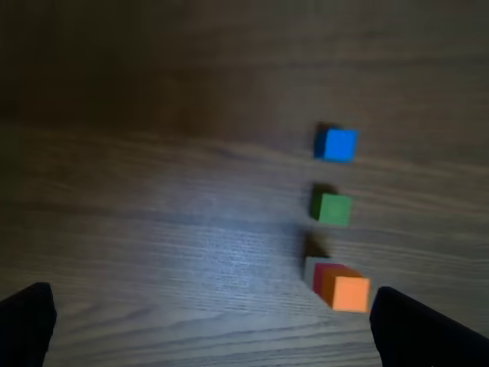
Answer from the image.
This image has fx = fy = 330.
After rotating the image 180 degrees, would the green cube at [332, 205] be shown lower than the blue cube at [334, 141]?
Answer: no
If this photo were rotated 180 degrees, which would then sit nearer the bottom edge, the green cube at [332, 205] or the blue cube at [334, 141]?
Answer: the blue cube
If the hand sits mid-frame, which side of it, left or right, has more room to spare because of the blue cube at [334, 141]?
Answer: left
